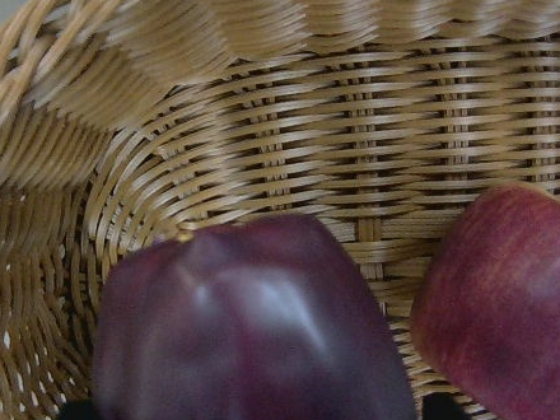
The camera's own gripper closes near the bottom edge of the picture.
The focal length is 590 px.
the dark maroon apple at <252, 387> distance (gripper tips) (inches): 1.3
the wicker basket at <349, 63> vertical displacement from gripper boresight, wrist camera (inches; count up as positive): +4.0
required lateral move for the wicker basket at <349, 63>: right
